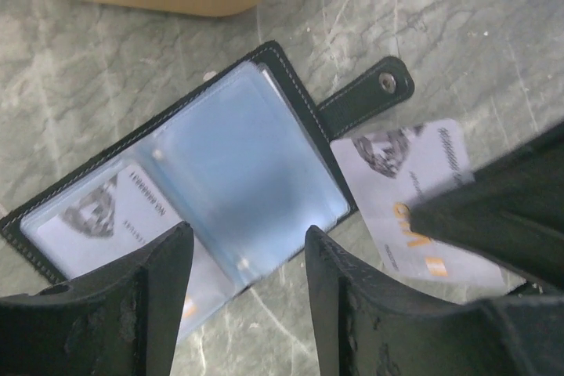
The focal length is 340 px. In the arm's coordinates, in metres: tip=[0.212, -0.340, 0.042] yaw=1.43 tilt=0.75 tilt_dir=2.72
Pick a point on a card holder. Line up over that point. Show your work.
Card holder: at (225, 166)
Where the gripper would land: (238, 215)
Gap right in the picture: about -0.007 m
Gap up in the picture: about 0.025 m
Picture right, in the arm's axes = (cos(yaw), sin(yaw)) = (cos(1.43), sin(1.43)) = (0.140, 0.990)
Picture up, in the arm's axes = (-sin(yaw), cos(yaw)) = (-0.990, 0.140)
Move = gap right * picture right + gap up * picture up = -0.007 * (0.140, 0.990) + 0.025 * (-0.990, 0.140) = (-0.026, -0.003) m
New position = tip + move = (0.212, -0.340) + (-0.026, -0.003) = (0.186, -0.343) m
Length of the move = sqrt((-0.026)^2 + (-0.003)^2) = 0.026 m
Lined up already (within 0.02 m)? 0.026 >= 0.02, so no
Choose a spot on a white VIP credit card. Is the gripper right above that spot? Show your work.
White VIP credit card: at (403, 164)
Where the gripper would land: (238, 215)
Gap right in the picture: about 0.060 m
Gap up in the picture: about 0.030 m
Picture right, in the arm's axes = (cos(yaw), sin(yaw)) = (cos(1.43), sin(1.43)) = (0.140, 0.990)
Picture up, in the arm's axes = (-sin(yaw), cos(yaw)) = (-0.990, 0.140)
Move = gap right * picture right + gap up * picture up = 0.060 * (0.140, 0.990) + 0.030 * (-0.990, 0.140) = (-0.021, 0.064) m
New position = tip + move = (0.212, -0.340) + (-0.021, 0.064) = (0.191, -0.276) m
Length of the move = sqrt((-0.021)^2 + 0.064^2) = 0.067 m
Lined up (within 0.02 m)? 0.067 >= 0.02, so no
